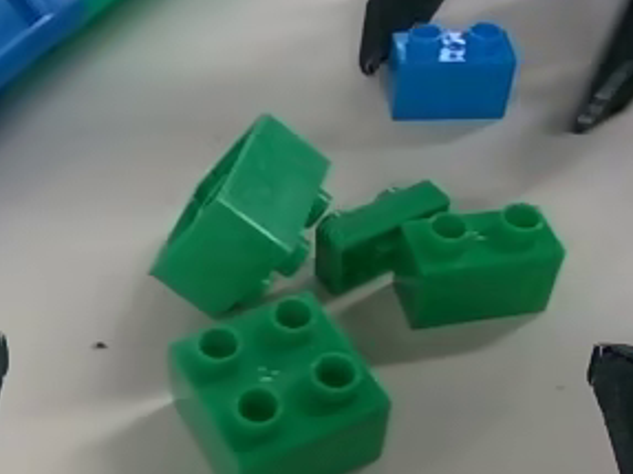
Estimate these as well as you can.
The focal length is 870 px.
is the square block seen at (486, 265) left or right of the small green block seen at (279, 400) in this picture?
A: right
B: left
A
Is the square block seen at (486, 265) skinnier than 0.05 m?
A: No
B: Yes
B
For the small green block seen at (279, 400) to reach the square block seen at (486, 265), which vertical direction in the image does it need to move?
A: up
B: down
A
